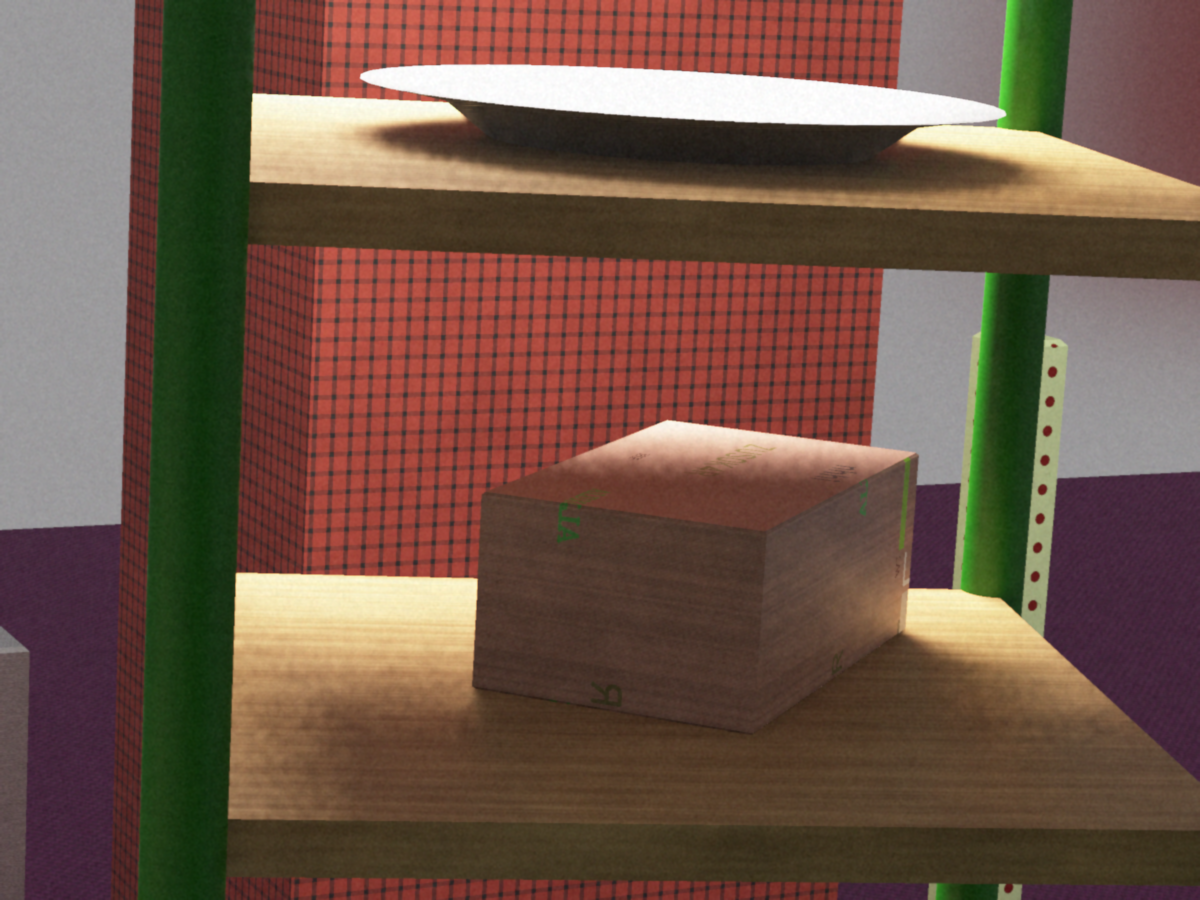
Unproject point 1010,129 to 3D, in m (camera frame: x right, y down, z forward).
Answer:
(0.130, -0.102, 0.972)

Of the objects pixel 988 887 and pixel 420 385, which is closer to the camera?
pixel 988 887

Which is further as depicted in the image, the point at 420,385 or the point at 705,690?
the point at 420,385

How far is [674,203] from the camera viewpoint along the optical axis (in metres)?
0.713

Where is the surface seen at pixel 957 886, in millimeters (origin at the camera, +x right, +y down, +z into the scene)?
(119, 145, 1018)

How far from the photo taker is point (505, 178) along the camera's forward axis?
738 millimetres

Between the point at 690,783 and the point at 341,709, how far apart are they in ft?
0.347

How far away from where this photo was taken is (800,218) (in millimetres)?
718

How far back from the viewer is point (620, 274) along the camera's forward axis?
2.028m

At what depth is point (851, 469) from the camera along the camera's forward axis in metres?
0.904

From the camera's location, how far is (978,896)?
1.018 m

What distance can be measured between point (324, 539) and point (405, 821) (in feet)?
4.073

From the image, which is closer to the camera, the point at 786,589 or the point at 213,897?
the point at 213,897

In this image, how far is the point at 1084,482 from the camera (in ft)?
20.531

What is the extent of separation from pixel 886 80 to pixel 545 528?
1.302 m

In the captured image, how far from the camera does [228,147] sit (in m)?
0.688

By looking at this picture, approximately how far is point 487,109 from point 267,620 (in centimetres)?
18.9
